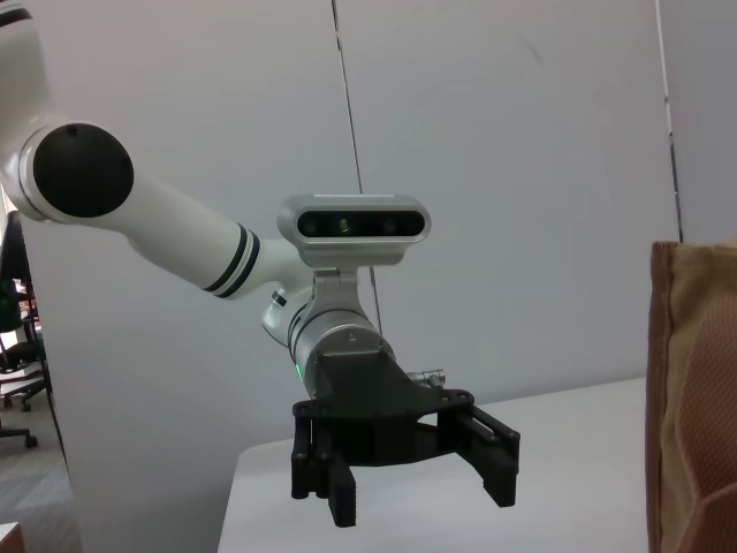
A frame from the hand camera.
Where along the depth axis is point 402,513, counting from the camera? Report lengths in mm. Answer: 585 mm
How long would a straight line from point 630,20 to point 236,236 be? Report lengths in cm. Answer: 61.3 cm
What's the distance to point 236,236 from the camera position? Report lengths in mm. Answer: 535 mm
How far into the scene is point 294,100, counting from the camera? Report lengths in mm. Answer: 828 mm
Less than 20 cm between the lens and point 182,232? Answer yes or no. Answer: no
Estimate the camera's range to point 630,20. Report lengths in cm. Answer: 87.4 cm
